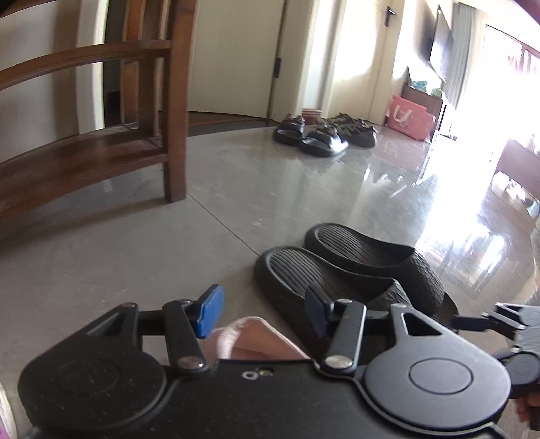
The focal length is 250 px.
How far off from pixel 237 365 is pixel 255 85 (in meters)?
1.20

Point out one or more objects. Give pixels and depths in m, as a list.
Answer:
- dark wooden rack [101, 152]: 0.362 m
- black slides [341, 270]: 0.313 m
- pink bag [408, 118]: 1.545 m

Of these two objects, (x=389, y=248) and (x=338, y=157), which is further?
(x=338, y=157)

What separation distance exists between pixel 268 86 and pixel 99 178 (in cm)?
95.8

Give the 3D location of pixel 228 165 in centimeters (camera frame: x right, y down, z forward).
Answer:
(-9.2, -16.6, 60.6)

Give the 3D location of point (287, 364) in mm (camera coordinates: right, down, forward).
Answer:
(6, 36, 62)

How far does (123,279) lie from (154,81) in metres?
0.35

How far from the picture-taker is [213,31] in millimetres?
856

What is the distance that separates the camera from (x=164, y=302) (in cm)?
27.4

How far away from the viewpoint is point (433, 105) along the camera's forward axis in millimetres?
1513

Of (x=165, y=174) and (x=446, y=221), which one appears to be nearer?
(x=165, y=174)

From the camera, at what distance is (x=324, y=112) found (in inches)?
46.22

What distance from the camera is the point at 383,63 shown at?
142.0 cm

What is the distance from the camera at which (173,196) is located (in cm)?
43.6

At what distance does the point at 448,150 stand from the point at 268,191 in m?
2.00

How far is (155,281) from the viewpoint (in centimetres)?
29.6

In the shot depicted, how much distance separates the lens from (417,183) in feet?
2.44

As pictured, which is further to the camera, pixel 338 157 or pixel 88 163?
pixel 338 157
